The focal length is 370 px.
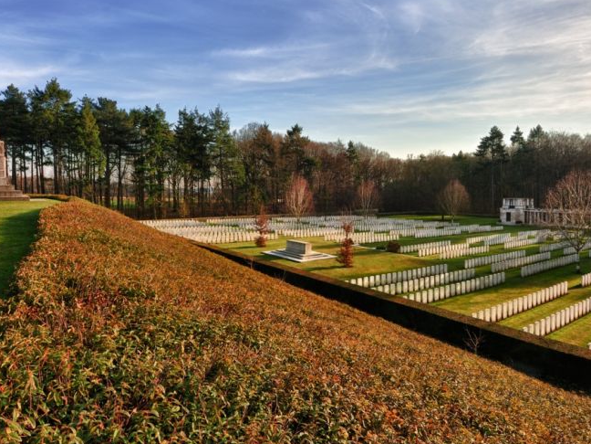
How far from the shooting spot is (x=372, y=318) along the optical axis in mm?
11907

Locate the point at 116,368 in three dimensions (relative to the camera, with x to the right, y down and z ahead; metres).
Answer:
(-1.73, 1.42, 3.95)

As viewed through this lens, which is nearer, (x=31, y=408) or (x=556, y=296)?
(x=31, y=408)

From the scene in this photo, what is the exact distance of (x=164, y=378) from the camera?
392 centimetres

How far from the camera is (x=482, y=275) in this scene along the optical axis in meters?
20.2

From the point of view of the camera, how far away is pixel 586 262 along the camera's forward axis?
23.7m

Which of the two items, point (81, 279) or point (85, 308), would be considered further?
point (81, 279)

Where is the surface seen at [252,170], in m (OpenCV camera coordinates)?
(-6.19, -7.81, 55.93)

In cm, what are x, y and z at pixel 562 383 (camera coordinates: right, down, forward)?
(661, 396, 886)

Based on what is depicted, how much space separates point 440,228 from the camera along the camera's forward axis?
3827 cm

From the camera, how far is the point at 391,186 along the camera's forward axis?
211ft

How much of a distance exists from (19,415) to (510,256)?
26.4 meters

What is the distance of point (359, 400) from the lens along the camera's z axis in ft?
14.0

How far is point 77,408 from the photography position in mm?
3271

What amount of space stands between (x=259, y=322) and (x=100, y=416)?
10.9 ft

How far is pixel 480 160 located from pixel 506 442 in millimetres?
61329

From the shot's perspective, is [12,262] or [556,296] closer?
[12,262]

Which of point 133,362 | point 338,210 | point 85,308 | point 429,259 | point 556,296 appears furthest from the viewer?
point 338,210

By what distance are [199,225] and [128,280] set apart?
3322 centimetres

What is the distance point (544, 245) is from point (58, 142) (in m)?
54.3

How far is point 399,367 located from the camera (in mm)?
5997

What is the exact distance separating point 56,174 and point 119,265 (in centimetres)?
5226

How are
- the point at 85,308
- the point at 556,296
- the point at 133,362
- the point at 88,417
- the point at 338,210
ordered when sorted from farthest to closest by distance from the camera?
the point at 338,210 → the point at 556,296 → the point at 85,308 → the point at 133,362 → the point at 88,417
